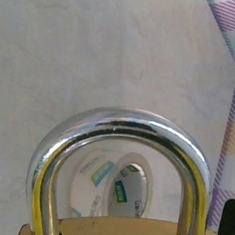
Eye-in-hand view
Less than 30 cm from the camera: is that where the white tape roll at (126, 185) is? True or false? false
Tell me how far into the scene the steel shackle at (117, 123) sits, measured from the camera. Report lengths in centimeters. 7.3 cm
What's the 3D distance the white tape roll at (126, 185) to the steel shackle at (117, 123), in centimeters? 36.2 cm
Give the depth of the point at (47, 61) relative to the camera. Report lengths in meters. 0.337 m
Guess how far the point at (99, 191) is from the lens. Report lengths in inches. 13.5 in
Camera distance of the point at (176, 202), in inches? 23.1 in
